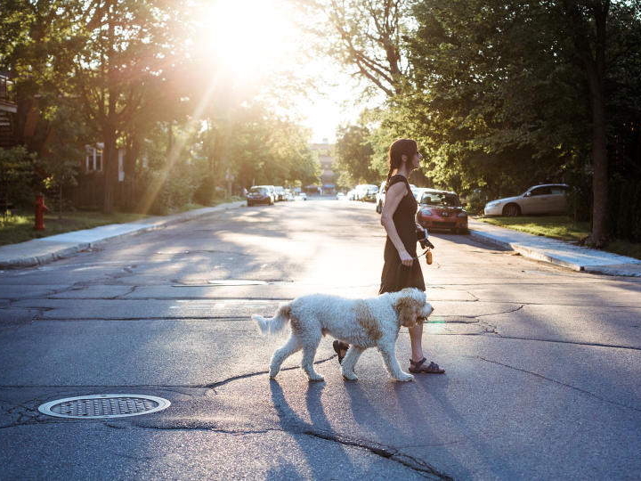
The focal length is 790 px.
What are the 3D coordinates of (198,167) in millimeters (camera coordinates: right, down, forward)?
(-8713, -5216, 56944)

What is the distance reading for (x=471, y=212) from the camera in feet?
138

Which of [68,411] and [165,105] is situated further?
[165,105]

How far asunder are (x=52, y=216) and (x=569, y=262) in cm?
2140

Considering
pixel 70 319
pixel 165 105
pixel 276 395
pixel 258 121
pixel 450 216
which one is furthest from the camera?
pixel 258 121

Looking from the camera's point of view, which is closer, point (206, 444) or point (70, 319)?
point (206, 444)

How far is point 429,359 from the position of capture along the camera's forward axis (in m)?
7.46

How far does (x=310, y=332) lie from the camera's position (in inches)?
251

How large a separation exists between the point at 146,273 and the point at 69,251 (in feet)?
19.1

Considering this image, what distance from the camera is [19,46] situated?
1201 inches

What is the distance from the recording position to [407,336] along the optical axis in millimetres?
8541

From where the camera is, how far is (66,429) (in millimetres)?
5210

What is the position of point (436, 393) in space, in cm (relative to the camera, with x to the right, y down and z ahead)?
(92, 121, 619)

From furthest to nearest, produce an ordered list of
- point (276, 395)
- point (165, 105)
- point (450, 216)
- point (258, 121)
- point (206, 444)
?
point (258, 121), point (165, 105), point (450, 216), point (276, 395), point (206, 444)

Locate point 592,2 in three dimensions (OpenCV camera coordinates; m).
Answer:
(6.86, -6.01, 19.51)

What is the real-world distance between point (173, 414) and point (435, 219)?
77.6 ft

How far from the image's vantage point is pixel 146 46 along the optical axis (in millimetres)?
30765

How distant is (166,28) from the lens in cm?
3080

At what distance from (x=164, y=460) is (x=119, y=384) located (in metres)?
1.99

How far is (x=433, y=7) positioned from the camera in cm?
3075

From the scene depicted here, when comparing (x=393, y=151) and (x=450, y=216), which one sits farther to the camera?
(x=450, y=216)

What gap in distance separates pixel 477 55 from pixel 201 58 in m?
11.9

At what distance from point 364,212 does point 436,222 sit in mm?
17755
